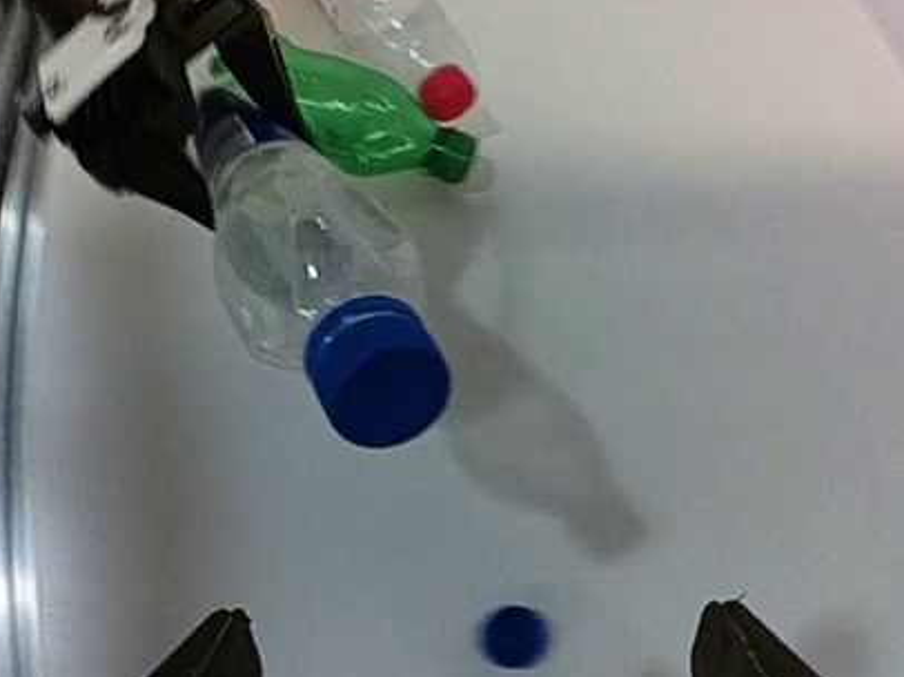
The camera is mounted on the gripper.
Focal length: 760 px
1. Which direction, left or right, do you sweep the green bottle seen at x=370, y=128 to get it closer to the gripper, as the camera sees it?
right
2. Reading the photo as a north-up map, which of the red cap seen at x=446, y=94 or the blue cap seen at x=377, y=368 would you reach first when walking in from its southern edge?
the blue cap
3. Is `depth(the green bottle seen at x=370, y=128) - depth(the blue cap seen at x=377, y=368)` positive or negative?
positive
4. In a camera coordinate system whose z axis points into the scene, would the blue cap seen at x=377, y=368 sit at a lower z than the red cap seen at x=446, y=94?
yes
